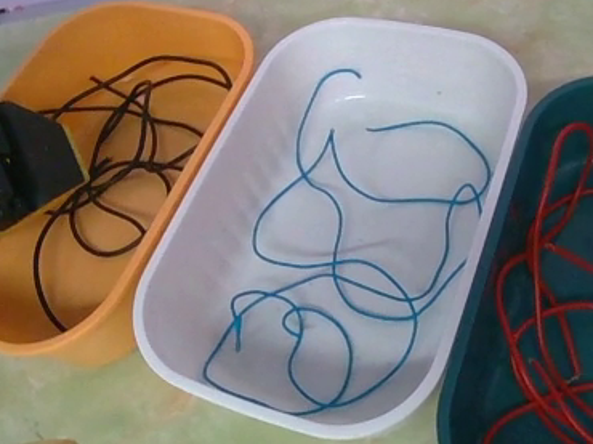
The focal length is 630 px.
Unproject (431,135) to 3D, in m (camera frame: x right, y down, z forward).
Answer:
(0.090, -0.058, 0.408)

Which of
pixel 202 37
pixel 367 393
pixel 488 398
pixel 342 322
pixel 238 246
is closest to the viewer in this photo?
pixel 488 398

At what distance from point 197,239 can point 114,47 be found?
0.637 ft

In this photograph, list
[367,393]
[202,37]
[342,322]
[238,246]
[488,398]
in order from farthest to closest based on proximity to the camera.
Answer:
[202,37] > [238,246] > [342,322] > [367,393] > [488,398]

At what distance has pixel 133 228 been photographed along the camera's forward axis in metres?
0.433

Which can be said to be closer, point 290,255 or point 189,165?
point 189,165

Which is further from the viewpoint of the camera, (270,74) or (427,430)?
(270,74)

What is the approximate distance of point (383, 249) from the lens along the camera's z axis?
377 millimetres

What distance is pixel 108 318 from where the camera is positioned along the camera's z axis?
332 millimetres

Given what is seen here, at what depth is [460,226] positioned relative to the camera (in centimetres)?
36.8

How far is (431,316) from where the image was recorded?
1.132ft

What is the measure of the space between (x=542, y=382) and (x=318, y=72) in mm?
242

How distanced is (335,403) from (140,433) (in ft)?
0.370

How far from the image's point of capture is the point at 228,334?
14.71 inches

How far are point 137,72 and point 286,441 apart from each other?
0.982ft

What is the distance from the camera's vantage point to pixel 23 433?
1.258 ft

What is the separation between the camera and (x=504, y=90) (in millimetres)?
355

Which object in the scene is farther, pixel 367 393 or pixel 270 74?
pixel 270 74

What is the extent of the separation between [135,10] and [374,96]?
0.578 ft

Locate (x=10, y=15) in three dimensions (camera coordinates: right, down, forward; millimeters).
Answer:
(-265, -194, 623)

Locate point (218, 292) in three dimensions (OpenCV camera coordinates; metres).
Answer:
(-0.045, 0.042, 0.378)

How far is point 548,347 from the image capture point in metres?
0.317

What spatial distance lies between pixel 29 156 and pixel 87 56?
166 mm
